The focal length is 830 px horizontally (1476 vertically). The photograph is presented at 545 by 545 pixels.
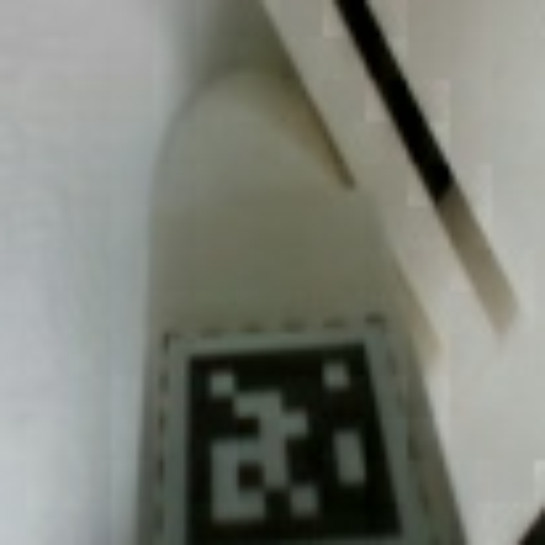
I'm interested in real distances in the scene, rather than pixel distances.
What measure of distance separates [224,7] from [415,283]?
0.128ft

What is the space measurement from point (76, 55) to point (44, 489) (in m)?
0.046

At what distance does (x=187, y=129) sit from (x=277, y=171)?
0.054 feet

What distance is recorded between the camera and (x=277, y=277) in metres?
0.101

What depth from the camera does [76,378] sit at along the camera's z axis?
14.6 cm

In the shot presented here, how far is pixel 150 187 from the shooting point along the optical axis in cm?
13.9

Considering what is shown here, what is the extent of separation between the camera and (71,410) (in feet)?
0.482

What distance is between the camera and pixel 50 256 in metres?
0.139

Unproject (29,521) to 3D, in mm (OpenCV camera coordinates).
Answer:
(-45, 26, 151)

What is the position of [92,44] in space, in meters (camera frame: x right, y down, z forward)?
(-0.028, -0.020, 0.132)

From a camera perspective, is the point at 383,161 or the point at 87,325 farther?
the point at 87,325

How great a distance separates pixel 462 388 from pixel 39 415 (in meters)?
0.073

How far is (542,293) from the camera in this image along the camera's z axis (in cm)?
12.6

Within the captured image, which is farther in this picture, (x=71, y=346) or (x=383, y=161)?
(x=71, y=346)

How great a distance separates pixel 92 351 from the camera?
0.145 metres

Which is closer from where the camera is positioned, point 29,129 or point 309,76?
point 309,76

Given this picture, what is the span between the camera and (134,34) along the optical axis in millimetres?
132

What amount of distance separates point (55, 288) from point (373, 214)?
0.057 meters

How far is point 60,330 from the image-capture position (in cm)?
14.3

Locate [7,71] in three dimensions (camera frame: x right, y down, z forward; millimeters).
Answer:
(-42, -18, 131)
